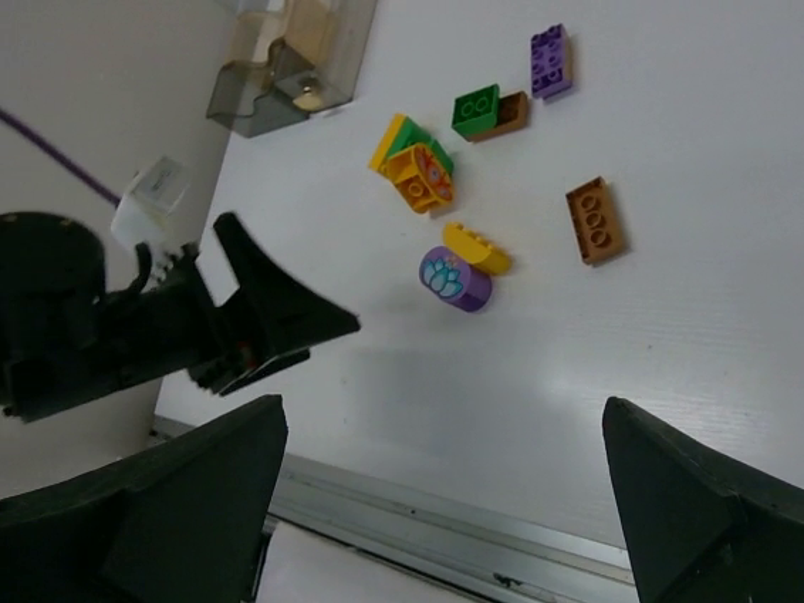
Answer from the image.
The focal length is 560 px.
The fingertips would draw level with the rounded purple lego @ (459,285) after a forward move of 24.9 cm.
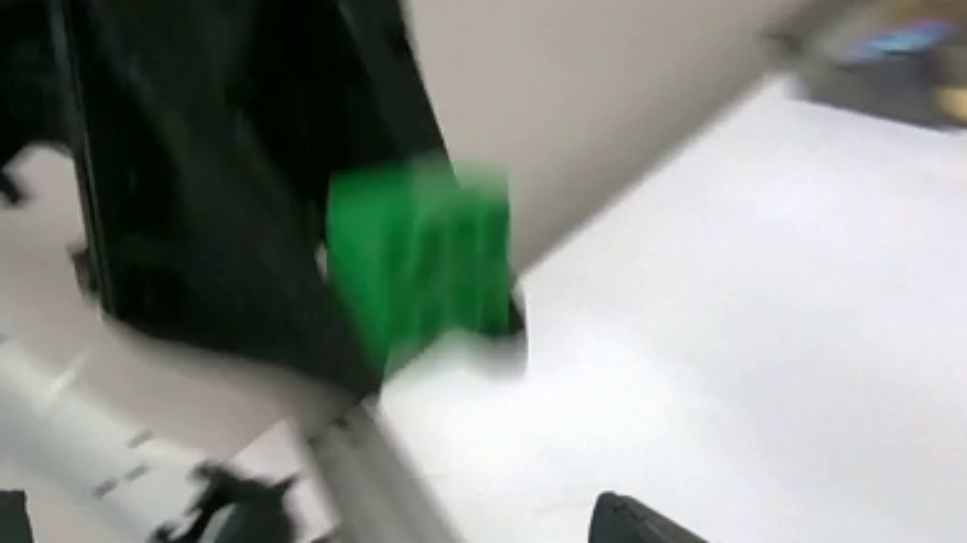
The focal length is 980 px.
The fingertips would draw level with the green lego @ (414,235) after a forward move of 6.9 cm.
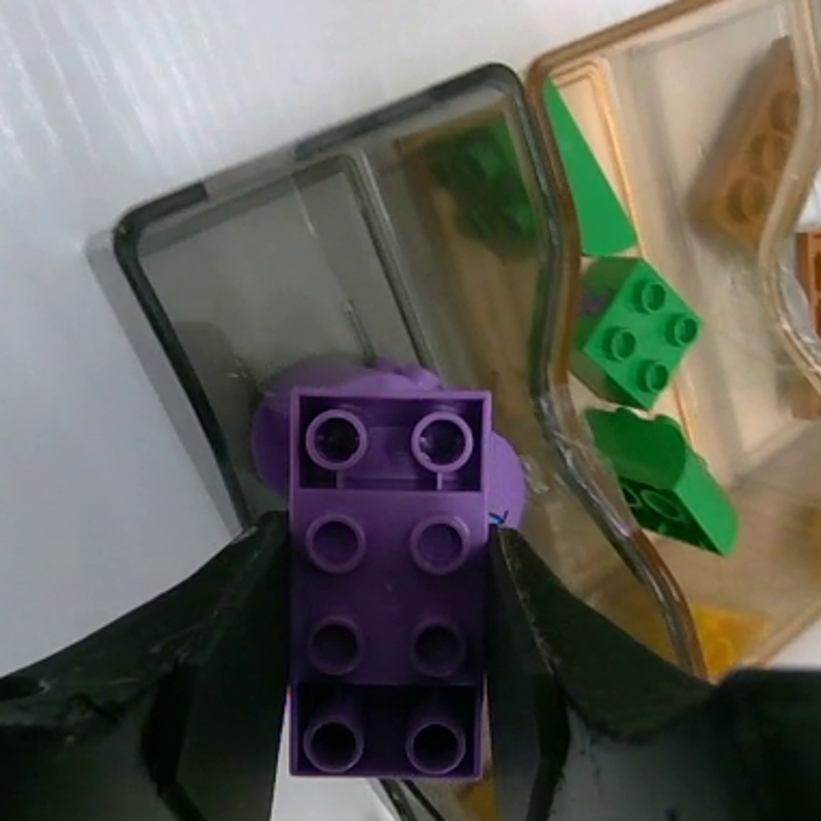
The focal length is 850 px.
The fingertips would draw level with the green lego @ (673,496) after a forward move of 4.7 cm.
